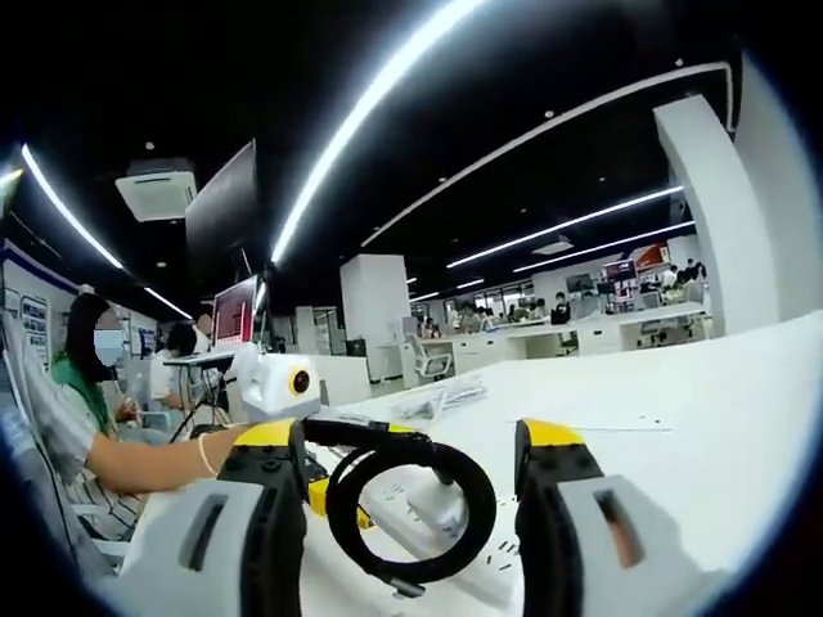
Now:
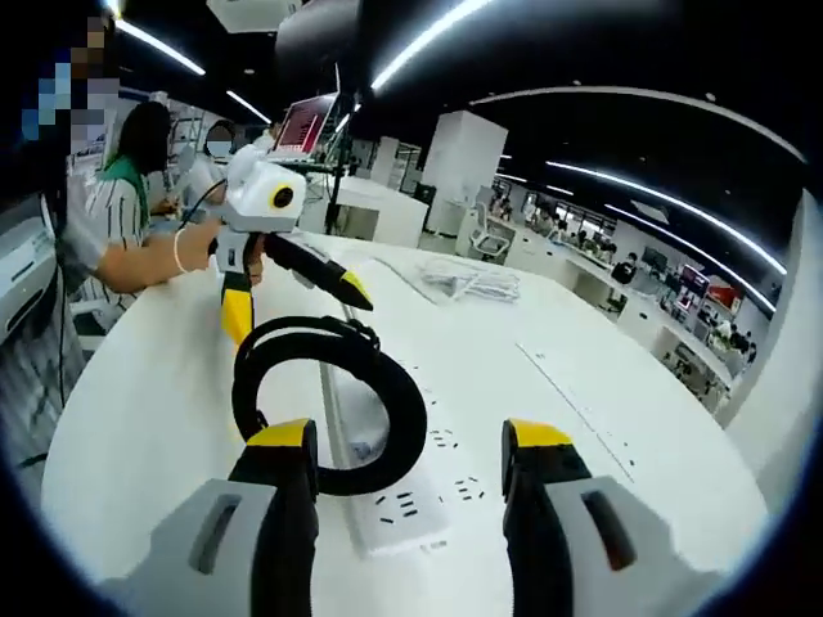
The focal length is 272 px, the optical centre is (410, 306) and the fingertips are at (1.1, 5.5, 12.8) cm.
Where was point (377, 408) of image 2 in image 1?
[448, 487]
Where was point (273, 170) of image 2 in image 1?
[278, 359]
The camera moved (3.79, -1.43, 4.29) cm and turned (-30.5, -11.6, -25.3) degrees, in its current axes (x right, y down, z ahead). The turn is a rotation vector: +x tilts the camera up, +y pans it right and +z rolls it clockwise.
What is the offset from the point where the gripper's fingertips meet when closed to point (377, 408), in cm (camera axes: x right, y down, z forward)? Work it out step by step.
Match in image 1: (448, 487)
Lens distortion: too large to triangulate
Estimated depth ≈ 13.6 cm
Right of the camera ≈ -1.7 cm
Down from the camera ≈ 5.4 cm
Offset = (right, down, depth) - fingertips = (-1.7, 5.4, 13.6) - (1.1, 5.5, 12.8) = (-2.8, -0.1, 0.8) cm
Between the fingers? maybe
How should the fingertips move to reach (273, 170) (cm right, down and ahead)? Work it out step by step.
Match in image 1: (278, 359)
Lens distortion: too large to triangulate
Estimated depth ≈ 20.7 cm
Right of the camera ≈ -12.8 cm
Down from the camera ≈ -12.8 cm
Offset = (right, down, depth) - fingertips = (-12.8, -12.8, 20.7) - (1.1, 5.5, 12.8) = (-13.9, -18.3, 7.9) cm
Between the fingers? no
